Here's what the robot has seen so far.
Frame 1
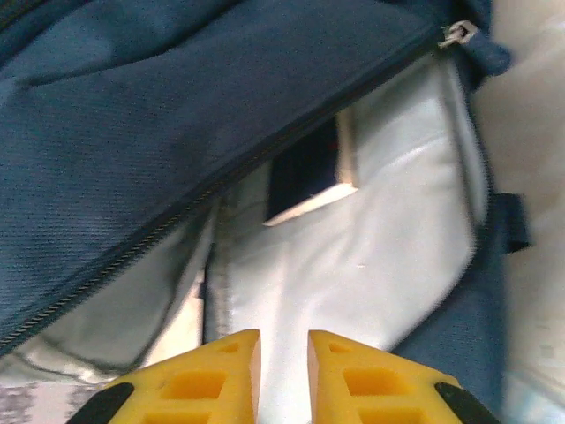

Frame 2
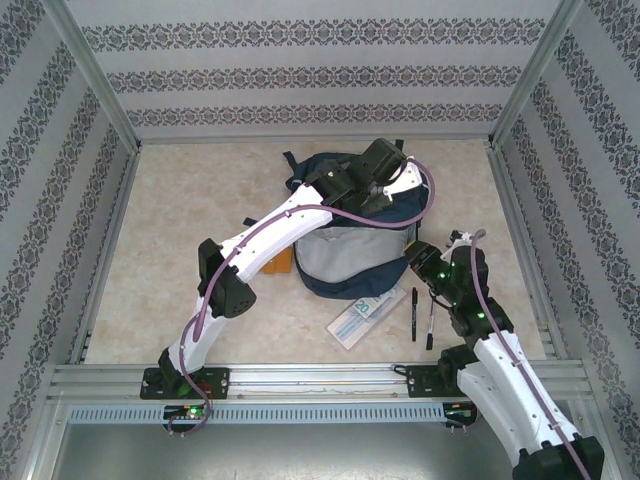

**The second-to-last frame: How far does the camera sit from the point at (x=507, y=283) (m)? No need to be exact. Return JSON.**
{"estimate_m": 0.19}

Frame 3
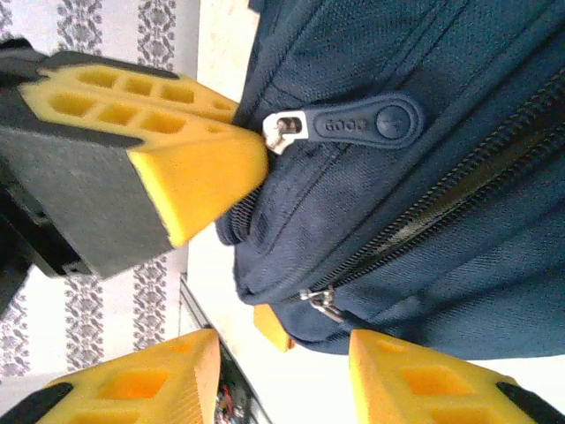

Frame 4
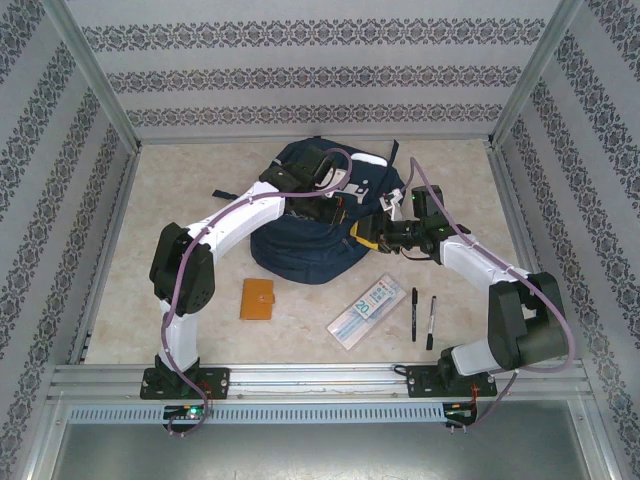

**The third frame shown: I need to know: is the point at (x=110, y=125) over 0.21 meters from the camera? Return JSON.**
{"estimate": false}

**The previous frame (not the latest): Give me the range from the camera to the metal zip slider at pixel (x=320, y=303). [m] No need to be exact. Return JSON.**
{"estimate_m": 0.13}

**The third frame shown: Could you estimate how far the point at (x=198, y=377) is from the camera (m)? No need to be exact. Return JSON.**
{"estimate_m": 0.07}

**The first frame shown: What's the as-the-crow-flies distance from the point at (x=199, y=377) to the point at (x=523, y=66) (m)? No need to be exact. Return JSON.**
{"estimate_m": 0.25}

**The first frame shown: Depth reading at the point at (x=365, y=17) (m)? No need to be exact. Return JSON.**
{"estimate_m": 0.16}

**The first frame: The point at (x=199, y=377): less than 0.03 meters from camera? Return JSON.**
{"estimate": false}

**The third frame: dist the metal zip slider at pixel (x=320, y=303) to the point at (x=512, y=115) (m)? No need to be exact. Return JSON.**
{"estimate_m": 0.08}

